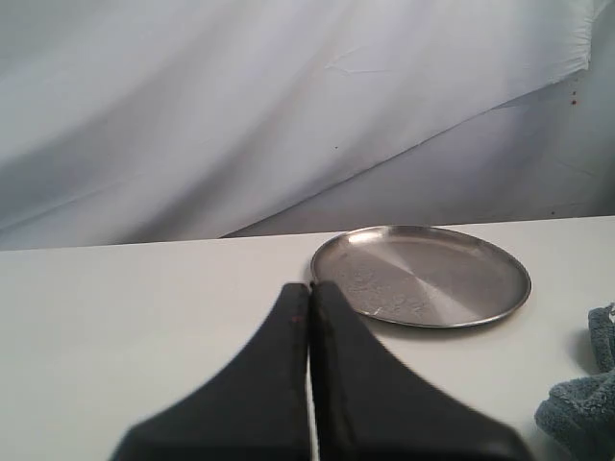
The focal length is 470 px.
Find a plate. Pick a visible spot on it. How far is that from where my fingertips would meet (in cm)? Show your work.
Where the fingertips would meet: pixel (312, 335), depth ≈ 12.0 cm
Plate: pixel (423, 277), depth ≈ 44.4 cm
Forward = object depth - fingertip depth = 44.4 - 12.0 = 32.4 cm
Right of the fingertips ≈ 10.8 cm
Down from the fingertips ≈ 3.2 cm
Distance = sqrt(forward^2 + right^2 + down^2) = sqrt(32.4^2 + 10.8^2 + 3.2^2) = 34.3 cm
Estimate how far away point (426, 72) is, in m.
0.69
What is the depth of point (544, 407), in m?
0.24
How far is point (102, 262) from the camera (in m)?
0.51
